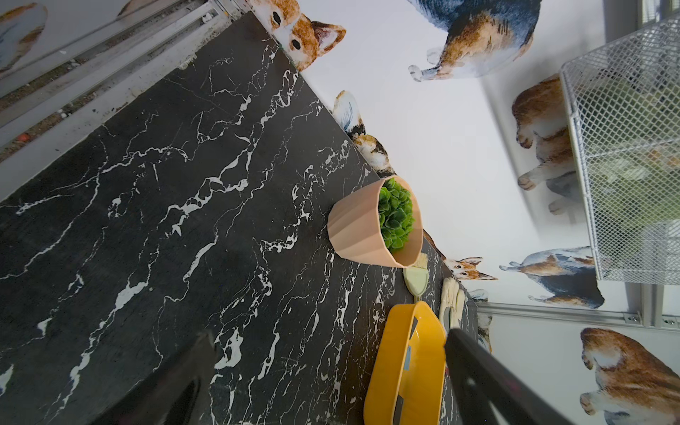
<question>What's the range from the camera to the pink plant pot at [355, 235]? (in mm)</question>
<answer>360 millimetres</answer>
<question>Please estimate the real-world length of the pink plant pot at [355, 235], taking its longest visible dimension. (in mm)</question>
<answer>165 millimetres</answer>
